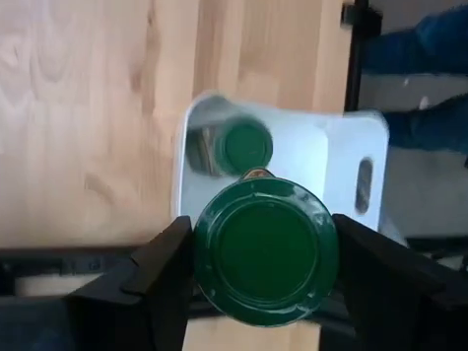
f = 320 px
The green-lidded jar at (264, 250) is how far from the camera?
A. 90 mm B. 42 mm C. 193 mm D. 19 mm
A. 90 mm
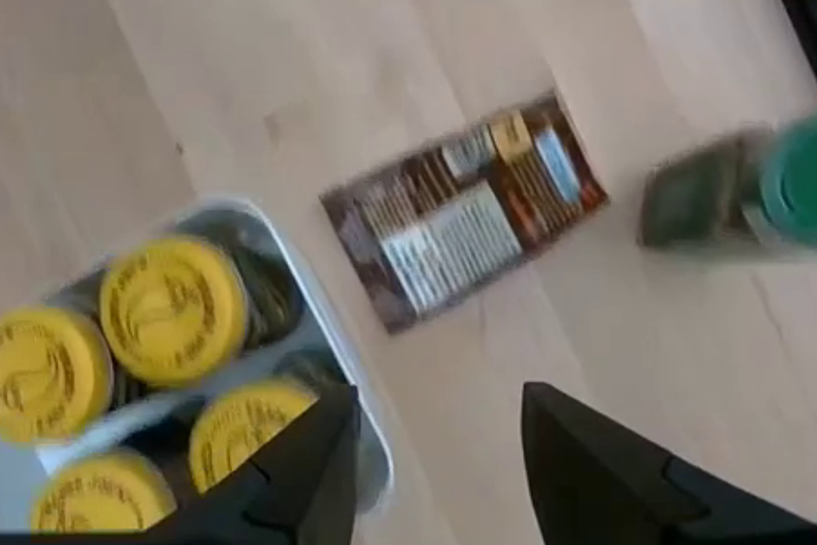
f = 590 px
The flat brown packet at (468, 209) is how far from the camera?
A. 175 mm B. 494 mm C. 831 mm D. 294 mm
D. 294 mm
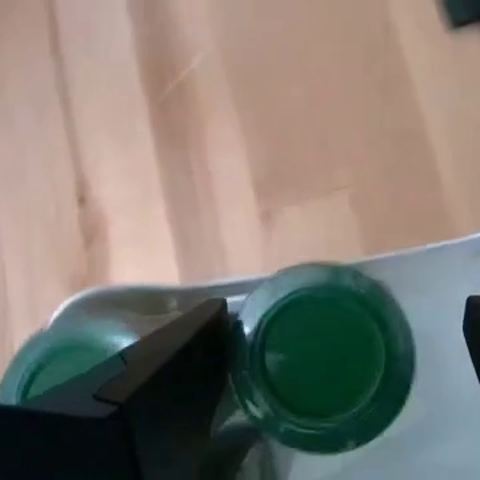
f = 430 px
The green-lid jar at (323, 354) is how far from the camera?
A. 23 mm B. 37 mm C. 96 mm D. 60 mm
C. 96 mm
